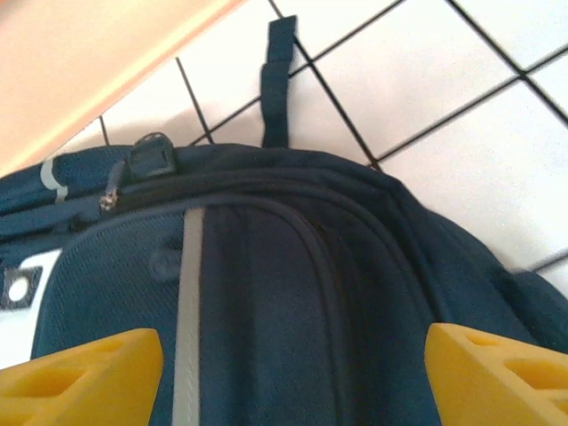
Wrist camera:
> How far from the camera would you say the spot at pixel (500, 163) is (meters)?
Maybe 0.200m.
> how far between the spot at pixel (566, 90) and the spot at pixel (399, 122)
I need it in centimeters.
9.1cm
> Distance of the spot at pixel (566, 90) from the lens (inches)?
Estimated at 7.7in.
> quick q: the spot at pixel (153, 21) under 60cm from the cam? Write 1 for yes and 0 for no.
1
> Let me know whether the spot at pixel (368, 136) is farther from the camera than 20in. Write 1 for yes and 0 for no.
0
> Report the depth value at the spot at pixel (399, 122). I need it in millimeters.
Its depth is about 229mm.
